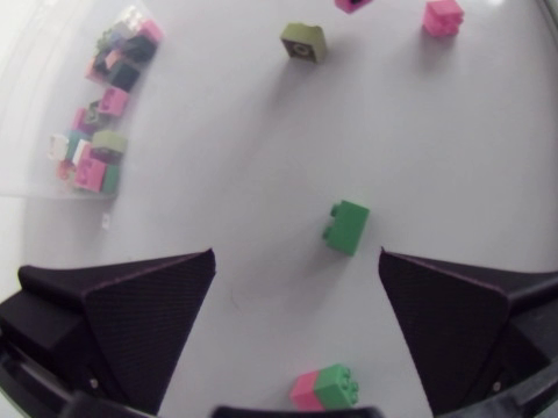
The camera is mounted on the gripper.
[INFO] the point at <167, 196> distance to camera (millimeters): 239
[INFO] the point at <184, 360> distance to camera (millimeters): 224
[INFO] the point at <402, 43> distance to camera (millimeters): 180
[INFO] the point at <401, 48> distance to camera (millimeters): 180
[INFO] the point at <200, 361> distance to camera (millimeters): 218
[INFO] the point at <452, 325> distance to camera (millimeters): 53
